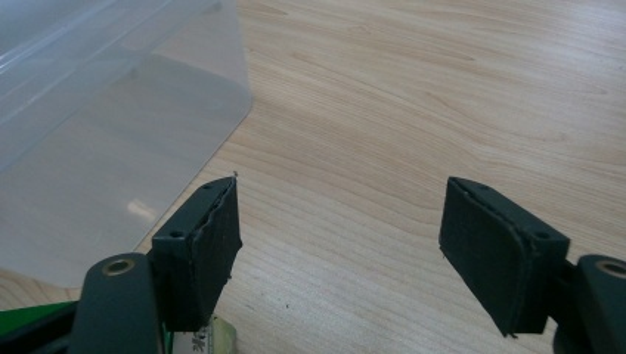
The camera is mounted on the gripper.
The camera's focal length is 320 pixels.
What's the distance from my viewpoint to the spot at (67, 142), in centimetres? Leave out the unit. 12
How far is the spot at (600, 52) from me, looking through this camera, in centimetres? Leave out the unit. 27
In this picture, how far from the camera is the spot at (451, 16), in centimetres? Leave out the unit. 30
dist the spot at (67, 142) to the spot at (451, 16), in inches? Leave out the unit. 13
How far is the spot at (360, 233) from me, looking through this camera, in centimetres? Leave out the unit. 18
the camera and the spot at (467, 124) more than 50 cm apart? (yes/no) no
